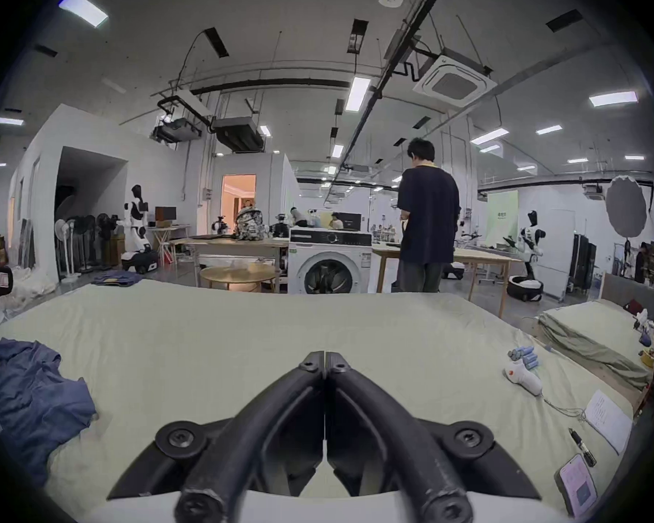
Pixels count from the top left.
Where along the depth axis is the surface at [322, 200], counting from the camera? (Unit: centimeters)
Its depth is about 857.4 cm.
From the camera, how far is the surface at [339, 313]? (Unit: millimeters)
It's about 759 mm away.
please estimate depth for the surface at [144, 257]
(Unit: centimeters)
It's 265.2 cm away.
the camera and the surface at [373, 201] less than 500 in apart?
yes
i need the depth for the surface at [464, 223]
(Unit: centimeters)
Approximately 371.4 cm.
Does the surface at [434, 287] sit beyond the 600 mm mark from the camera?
yes
